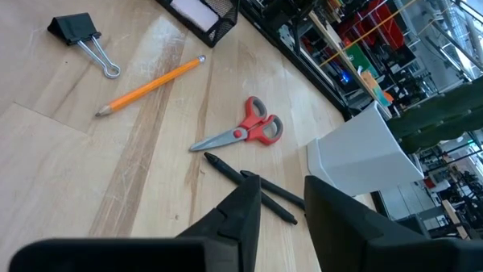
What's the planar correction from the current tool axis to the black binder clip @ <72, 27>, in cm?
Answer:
15.9 to the left, 6.7 up
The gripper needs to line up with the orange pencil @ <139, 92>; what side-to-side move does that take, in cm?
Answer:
11.8 to the left
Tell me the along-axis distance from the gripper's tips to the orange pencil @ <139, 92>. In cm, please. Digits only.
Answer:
14.2
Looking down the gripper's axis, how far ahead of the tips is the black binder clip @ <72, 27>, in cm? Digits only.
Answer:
13.0
